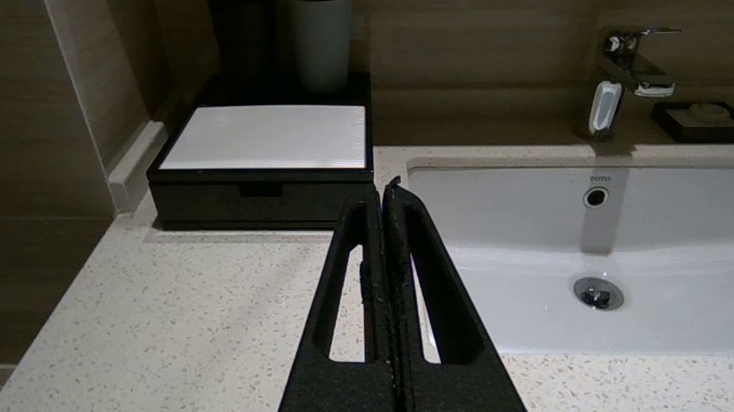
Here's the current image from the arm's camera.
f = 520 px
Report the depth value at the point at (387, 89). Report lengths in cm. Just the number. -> 70.5
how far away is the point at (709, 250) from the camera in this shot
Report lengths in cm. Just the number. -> 68.9
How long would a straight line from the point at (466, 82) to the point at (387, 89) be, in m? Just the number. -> 0.104
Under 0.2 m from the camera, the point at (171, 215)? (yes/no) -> no
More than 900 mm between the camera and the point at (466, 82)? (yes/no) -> no
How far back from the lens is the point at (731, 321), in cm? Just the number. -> 60.1
